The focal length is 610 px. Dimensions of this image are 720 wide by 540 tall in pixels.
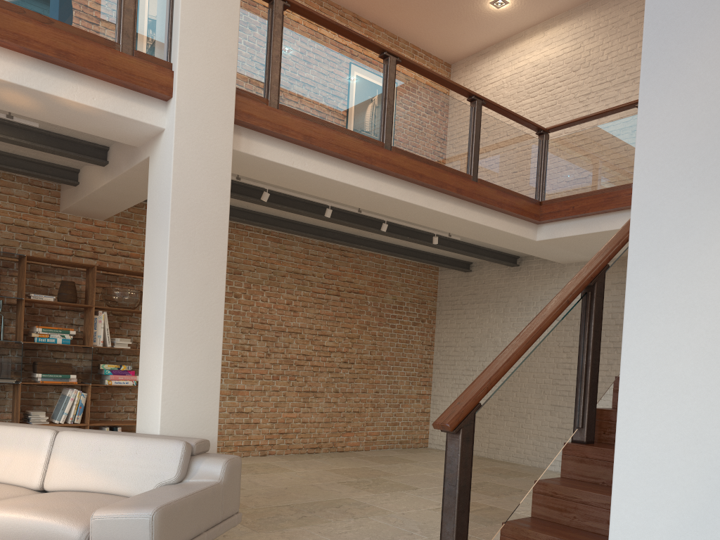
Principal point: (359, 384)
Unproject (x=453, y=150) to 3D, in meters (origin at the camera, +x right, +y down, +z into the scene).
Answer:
(0.93, -2.34, 6.14)

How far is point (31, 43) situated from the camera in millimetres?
3671

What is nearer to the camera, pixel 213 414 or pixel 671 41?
pixel 671 41

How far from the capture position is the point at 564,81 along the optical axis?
8519 millimetres

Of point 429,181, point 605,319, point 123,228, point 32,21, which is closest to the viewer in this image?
point 605,319

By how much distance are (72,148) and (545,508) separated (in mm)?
4706

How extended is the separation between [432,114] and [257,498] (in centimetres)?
404

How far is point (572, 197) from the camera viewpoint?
671 cm

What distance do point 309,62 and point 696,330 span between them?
4.45 m

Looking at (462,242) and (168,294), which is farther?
(462,242)

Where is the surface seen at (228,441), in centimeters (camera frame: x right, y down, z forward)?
(-171, 75, 796)

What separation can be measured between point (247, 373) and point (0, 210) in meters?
3.28

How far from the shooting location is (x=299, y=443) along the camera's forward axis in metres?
8.66

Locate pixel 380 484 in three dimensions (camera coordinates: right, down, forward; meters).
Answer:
(0.22, 1.10, 6.77)

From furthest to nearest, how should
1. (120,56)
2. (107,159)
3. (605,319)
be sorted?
(107,159) → (120,56) → (605,319)

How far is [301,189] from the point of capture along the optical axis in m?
5.60

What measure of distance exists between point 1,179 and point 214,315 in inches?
136

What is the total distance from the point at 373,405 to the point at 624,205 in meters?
4.63

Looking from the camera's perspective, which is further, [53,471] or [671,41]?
[53,471]

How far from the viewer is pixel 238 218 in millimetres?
7076

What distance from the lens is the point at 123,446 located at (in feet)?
12.5

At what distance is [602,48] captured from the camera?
8.09 metres

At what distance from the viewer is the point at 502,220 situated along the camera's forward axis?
672 cm
